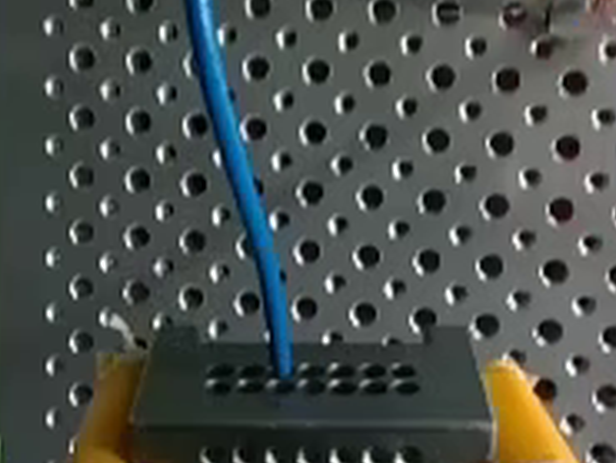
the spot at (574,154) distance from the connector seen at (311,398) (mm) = 220
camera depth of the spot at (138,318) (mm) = 349
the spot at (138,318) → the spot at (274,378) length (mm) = 234
